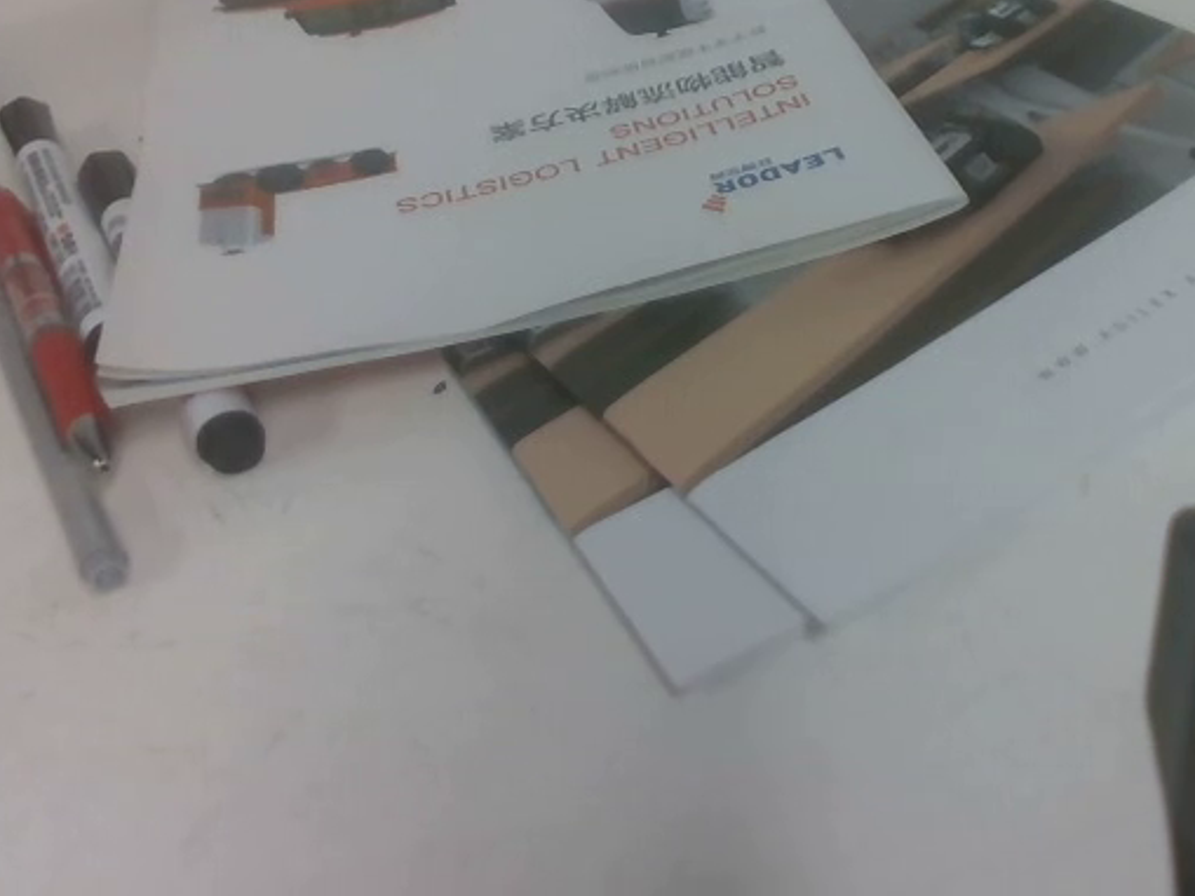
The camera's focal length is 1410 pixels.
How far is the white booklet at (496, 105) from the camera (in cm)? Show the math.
Physical size ≈ 22.4 cm
Endpoints: (140, 179), (846, 33)
Size in pixels = √((846 − 140)² + (179 − 33)²) = 721 px
Depth = focal length × physical size ÷ size in pixels = 1410 × 22.4 ÷ 721 = 43.8 cm
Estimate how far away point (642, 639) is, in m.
0.285
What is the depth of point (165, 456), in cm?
34.9
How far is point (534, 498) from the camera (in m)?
0.319
